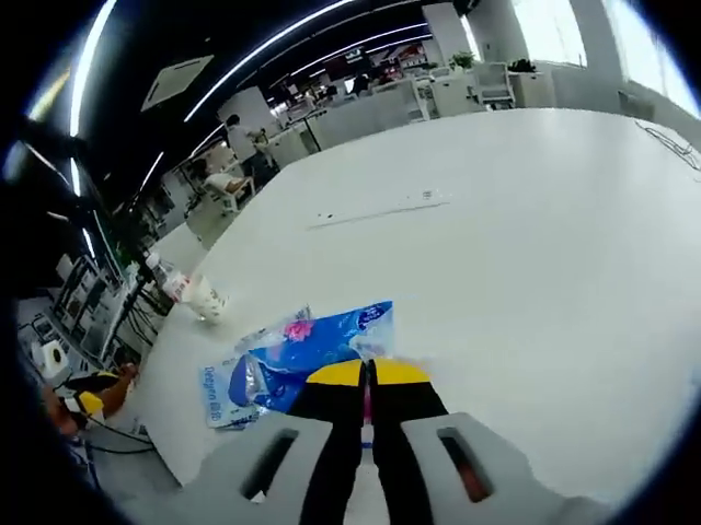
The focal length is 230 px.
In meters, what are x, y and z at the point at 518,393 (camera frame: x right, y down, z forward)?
(0.134, 0.118, 0.138)

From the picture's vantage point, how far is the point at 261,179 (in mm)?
3355

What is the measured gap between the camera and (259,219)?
661mm

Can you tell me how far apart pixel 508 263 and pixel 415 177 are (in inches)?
11.44

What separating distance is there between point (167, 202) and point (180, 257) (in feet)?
10.981

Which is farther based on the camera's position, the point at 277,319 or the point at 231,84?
the point at 231,84

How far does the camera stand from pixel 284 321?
0.974 ft

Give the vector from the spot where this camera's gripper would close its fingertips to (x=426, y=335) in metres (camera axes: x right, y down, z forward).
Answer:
(0.054, 0.025, 0.092)

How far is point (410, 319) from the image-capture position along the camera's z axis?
0.790 ft

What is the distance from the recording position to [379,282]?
29.6 centimetres

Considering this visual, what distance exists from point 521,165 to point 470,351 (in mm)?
384

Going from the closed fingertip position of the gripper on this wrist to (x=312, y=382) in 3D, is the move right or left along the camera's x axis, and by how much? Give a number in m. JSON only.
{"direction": "left", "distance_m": 0.031}

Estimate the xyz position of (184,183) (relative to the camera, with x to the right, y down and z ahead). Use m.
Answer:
(-4.039, -1.659, 3.930)

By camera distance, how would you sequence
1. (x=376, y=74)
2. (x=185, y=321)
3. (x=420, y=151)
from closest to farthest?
(x=185, y=321) < (x=420, y=151) < (x=376, y=74)

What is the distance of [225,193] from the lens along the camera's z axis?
2.283m

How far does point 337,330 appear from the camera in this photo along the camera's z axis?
14.5 centimetres

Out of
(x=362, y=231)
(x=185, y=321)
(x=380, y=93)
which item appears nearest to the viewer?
(x=362, y=231)

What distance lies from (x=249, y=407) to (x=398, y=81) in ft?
8.457

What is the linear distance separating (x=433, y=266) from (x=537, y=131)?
1.842 feet

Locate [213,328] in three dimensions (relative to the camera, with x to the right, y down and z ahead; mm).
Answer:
(-289, 141, 366)

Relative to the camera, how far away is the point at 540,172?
320 millimetres

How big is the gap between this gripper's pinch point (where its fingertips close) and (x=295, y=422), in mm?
77

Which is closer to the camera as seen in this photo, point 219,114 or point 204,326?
point 204,326

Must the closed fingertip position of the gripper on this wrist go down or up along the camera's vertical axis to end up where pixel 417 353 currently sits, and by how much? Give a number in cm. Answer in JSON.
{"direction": "down", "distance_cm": 4.1}

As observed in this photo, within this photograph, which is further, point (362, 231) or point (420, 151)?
point (420, 151)

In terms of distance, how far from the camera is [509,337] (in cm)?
17.8

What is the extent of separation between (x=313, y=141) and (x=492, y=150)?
374.4 centimetres
